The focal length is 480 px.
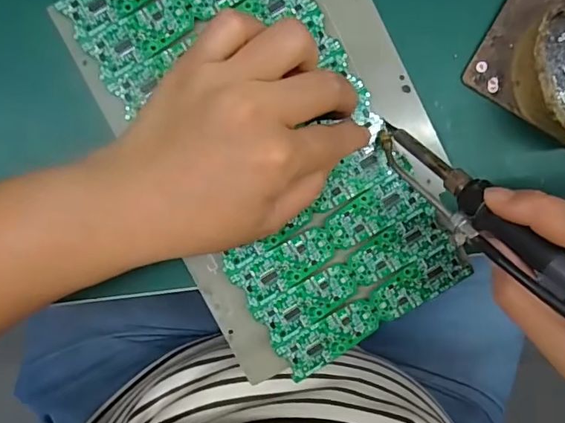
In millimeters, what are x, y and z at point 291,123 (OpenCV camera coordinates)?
(5, -40, 222)

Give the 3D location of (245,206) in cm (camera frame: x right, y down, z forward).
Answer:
(-1.6, -0.2, 21.8)

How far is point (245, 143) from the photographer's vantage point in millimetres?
205

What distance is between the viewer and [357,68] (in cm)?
28.5

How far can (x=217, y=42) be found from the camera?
8.50 inches

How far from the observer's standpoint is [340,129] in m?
0.25

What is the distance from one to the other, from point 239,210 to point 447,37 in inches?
6.78

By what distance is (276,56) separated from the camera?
211mm

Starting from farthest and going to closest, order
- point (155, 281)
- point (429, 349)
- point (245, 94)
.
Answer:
point (429, 349) > point (155, 281) > point (245, 94)

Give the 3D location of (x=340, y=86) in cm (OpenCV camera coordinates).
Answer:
(2.8, -6.0, 23.2)

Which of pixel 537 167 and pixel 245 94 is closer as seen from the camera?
pixel 245 94

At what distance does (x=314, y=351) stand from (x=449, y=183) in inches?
5.03

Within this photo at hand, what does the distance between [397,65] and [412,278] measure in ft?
0.42

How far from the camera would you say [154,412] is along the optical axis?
1.128 feet

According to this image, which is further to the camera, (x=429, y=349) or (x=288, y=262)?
(x=429, y=349)

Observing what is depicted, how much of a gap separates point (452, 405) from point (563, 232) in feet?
1.09

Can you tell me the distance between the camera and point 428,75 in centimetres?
28.7

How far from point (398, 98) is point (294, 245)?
10.8 centimetres

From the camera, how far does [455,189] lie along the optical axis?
9.59 inches

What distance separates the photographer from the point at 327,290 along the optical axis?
29.0cm

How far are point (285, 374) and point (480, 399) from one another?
0.898 ft

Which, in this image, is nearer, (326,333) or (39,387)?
(326,333)

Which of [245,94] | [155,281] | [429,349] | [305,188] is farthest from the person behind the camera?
[429,349]
